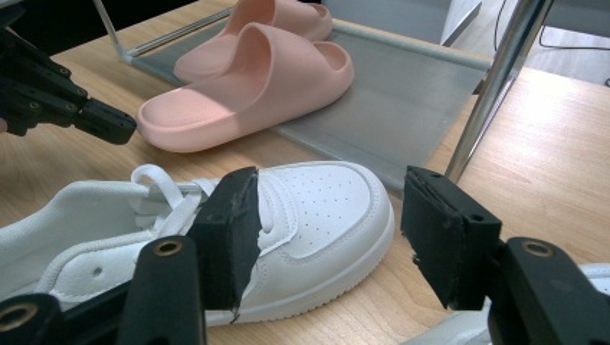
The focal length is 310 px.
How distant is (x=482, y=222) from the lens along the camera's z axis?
6.8 cm

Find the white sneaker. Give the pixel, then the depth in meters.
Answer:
(302, 216), 0.185 meters

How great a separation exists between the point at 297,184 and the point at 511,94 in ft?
1.032

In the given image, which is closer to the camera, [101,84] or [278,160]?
[278,160]

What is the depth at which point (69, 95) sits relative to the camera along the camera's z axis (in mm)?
249

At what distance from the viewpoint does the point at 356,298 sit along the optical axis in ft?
0.703

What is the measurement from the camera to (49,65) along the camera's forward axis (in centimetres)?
24.8

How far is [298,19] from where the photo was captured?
417 millimetres

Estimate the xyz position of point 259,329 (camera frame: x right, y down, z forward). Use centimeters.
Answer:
(-2.9, 10.3, 20.3)

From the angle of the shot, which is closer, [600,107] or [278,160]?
[278,160]

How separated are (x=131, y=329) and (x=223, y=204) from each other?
0.121 ft

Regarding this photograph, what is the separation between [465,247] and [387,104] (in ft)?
1.026

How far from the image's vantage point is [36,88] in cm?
24.0

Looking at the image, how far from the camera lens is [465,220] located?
7.0 centimetres

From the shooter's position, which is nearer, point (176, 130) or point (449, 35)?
point (176, 130)

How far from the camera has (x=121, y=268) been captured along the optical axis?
5.21 inches

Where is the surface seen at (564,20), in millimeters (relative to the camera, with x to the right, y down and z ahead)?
(1106, -643, 1321)

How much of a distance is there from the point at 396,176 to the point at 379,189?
0.084 metres
